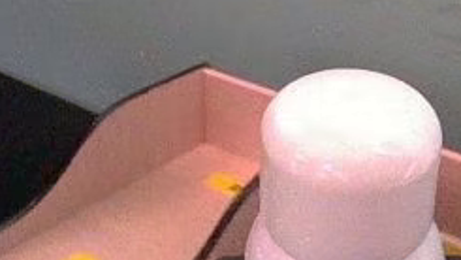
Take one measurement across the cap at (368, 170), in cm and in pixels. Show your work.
Actual size: about 3.0 cm
Edges: (262, 167), (435, 173)
Apparent size = sqrt((435 - 262)^2 + (173 - 167)^2) = 173 px
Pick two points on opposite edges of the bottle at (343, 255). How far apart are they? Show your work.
Actual size: about 3.8 cm
Edges: (245, 257), (442, 253)
Apparent size = sqrt((442 - 245)^2 + (257 - 253)^2) = 197 px
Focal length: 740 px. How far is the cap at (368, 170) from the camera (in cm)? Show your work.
Depth = focal length * actual size / apparent size = 740 * 3.0 / 173 = 12.8 cm
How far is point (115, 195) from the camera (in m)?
0.44
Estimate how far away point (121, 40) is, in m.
0.67
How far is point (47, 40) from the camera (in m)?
0.74
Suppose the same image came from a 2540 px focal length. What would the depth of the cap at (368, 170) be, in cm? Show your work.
Depth = focal length * actual size / apparent size = 2540 * 3.0 / 173 = 44.0 cm
